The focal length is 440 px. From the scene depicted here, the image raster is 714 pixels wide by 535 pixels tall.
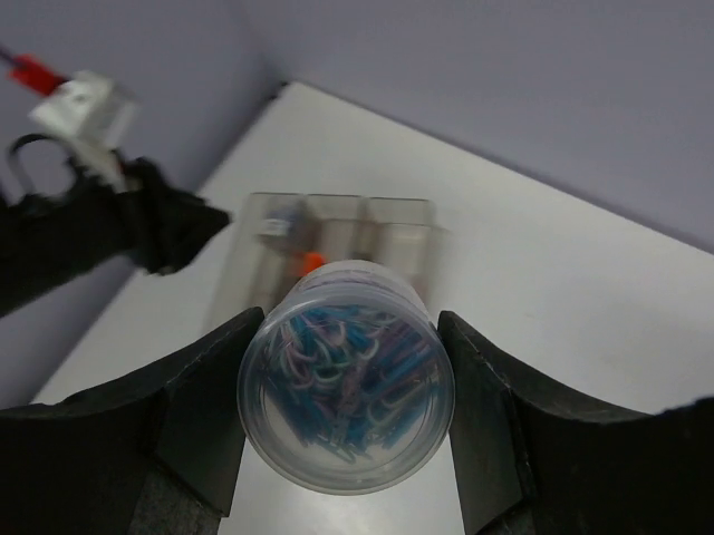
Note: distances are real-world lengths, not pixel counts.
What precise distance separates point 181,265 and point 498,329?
1.042 feet

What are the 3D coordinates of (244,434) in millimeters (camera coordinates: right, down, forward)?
(-34, 48, 124)

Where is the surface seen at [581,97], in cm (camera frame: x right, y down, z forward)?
(18.5, -14.4, 37.1)

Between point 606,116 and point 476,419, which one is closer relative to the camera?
point 476,419

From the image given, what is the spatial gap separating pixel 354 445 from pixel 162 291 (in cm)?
57.7

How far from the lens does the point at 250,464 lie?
488 mm

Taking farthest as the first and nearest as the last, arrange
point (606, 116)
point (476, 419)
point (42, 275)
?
point (606, 116), point (42, 275), point (476, 419)

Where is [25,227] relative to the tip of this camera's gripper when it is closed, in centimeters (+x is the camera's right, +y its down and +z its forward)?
(-21.4, -4.3, 12.9)

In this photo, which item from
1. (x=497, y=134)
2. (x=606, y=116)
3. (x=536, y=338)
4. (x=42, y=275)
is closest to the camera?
(x=42, y=275)

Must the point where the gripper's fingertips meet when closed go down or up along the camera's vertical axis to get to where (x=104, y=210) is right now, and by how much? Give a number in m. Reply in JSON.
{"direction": "up", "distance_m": 0.058}

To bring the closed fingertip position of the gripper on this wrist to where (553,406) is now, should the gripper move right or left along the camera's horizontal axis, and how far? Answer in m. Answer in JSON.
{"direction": "right", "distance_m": 0.035}

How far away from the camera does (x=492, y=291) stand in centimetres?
47.9

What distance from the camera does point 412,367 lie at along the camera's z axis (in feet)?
0.375

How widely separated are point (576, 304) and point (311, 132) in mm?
427

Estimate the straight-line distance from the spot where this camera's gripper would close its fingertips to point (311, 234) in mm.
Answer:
412

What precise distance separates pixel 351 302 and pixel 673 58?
31.8 cm

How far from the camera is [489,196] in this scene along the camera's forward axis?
522mm

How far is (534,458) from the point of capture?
6.2 cm

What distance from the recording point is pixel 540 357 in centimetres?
44.0

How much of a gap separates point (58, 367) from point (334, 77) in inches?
23.58

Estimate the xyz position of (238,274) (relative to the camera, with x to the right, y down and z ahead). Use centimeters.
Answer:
(-17.1, 1.3, 58.9)

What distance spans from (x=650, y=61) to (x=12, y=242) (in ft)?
1.459

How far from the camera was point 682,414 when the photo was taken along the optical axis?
39 mm

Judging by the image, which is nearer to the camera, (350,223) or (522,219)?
(522,219)

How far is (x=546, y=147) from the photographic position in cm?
45.8

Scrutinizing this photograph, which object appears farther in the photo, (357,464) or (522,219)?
(522,219)

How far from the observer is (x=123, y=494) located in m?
0.067
